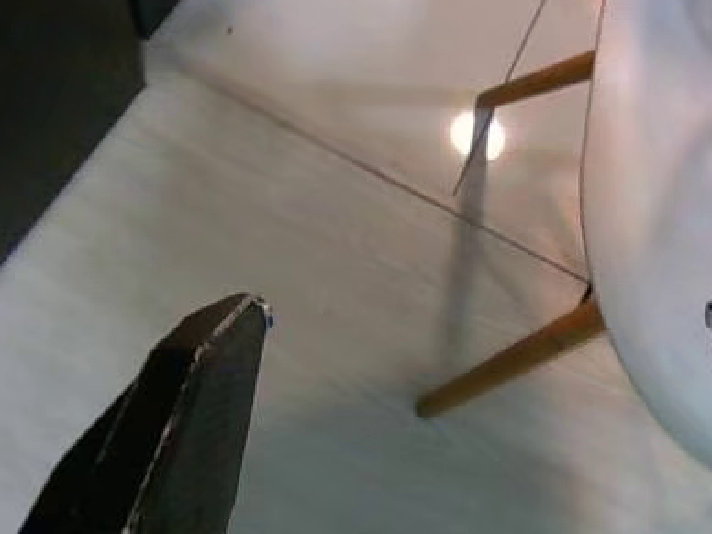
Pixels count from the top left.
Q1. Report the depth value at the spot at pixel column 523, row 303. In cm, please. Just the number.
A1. 75.2

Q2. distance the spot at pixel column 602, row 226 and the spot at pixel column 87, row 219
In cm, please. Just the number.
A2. 56.5

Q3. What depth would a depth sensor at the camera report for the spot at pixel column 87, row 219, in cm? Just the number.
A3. 75.8

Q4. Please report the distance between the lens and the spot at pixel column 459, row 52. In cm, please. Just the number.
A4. 83.3

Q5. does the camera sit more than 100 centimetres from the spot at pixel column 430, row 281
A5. No.

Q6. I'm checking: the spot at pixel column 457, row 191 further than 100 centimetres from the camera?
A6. No.

